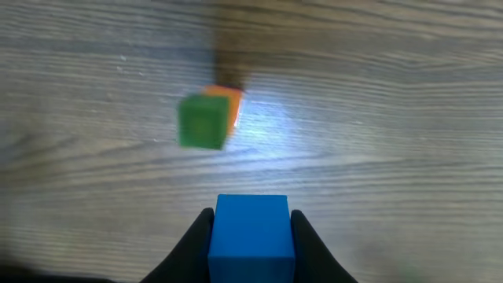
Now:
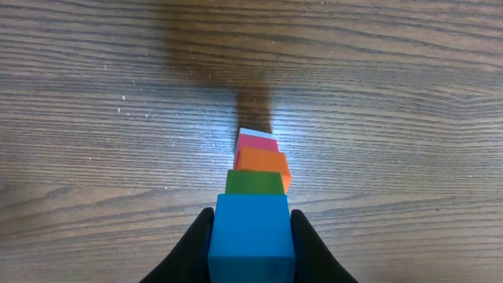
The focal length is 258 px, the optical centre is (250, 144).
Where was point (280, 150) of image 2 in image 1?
[252, 108]
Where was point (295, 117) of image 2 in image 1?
[263, 78]
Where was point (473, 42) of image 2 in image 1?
[412, 13]
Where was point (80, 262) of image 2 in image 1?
[82, 210]
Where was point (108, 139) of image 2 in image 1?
[109, 94]
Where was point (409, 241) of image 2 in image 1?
[373, 203]
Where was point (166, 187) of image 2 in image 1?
[156, 140]
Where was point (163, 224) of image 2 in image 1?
[153, 175]
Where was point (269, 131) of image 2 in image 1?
[242, 91]
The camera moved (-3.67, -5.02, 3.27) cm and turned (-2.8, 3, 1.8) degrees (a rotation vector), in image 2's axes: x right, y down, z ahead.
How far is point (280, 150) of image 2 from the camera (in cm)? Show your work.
Match in image 1: (252, 108)
Lens distortion: small
With the camera's turn undone = (252, 108) rotated by (2.8, -3, -1.8) degrees = (237, 95)
Shift in y = 95 − 150 = -55 px
Pixels from centre = 95 − 144 = -49 px
Depth = (focal length × move down − pixels from centre × move ahead) ÷ shift = (258 × (-5.02) − (-49) × 3.27) ÷ (-55) = (-1295.16 − (-160.23)) ÷ (-55) = -1134.93 ÷ (-55) = 20.6 cm
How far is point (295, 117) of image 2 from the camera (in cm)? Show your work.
Match in image 1: (263, 78)
Lens distortion: small
With the camera's turn undone = (263, 78) rotated by (2.8, -3, -1.8) degrees = (247, 64)
Shift in y = 64 − 117 = -53 px
Pixels from centre = 64 − 144 = -80 px
Depth = (focal length × move down − pixels from centre × move ahead) ÷ shift = (258 × (-5.02) − (-80) × 3.27) ÷ (-53) = (-1295.16 − (-261.6)) ÷ (-53) = -1033.56 ÷ (-53) = 19.5 cm
